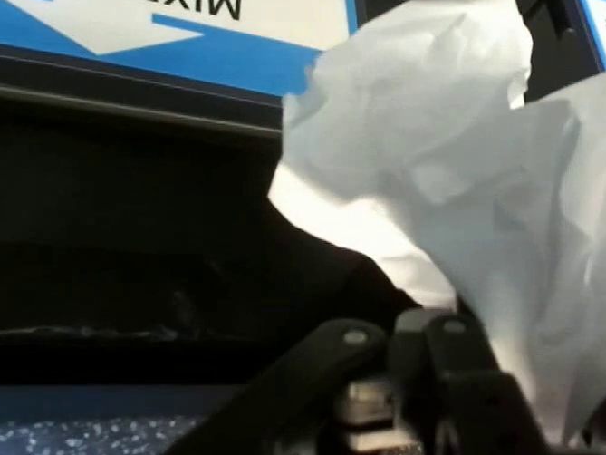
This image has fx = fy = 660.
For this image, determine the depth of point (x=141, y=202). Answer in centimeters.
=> 38.3 centimeters.
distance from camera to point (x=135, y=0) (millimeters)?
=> 350 millimeters.
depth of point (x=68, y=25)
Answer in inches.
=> 13.0 inches.
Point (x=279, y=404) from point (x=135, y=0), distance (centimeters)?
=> 29.7 centimeters.
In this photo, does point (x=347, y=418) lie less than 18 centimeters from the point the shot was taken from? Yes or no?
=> Yes.
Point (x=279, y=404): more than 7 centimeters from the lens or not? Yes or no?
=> Yes.
